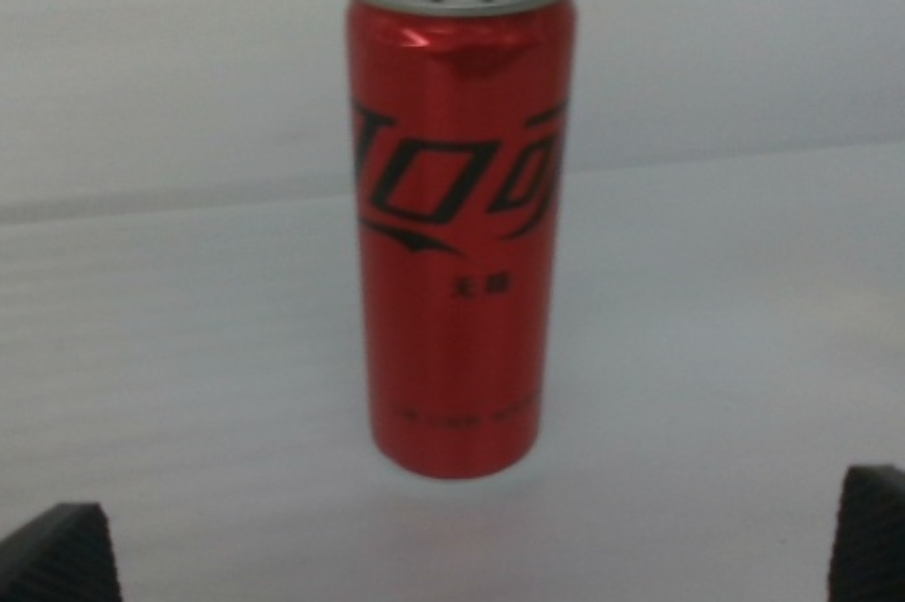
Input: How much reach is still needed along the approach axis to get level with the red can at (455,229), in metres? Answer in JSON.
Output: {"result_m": 0.118}
